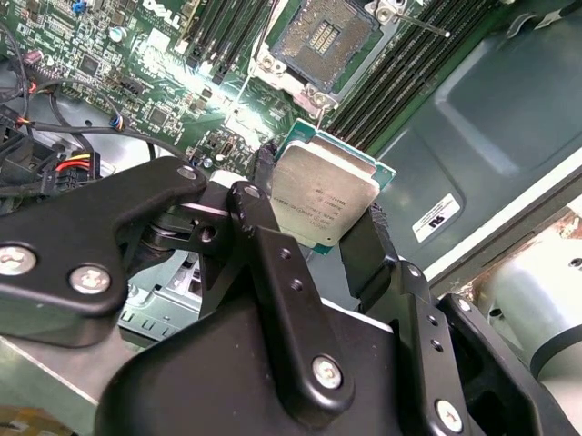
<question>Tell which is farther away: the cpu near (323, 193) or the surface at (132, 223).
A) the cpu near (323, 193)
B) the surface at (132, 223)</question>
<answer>A)</answer>
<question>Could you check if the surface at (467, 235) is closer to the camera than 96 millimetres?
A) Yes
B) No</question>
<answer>B)</answer>
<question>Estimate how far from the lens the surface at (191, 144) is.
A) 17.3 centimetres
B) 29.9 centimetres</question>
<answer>B)</answer>
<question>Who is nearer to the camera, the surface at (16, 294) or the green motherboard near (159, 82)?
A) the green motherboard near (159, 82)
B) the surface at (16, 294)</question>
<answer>B)</answer>
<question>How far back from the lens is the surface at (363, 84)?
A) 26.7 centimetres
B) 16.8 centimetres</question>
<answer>A)</answer>
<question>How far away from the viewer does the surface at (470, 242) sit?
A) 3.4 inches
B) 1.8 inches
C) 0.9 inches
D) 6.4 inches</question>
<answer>D)</answer>
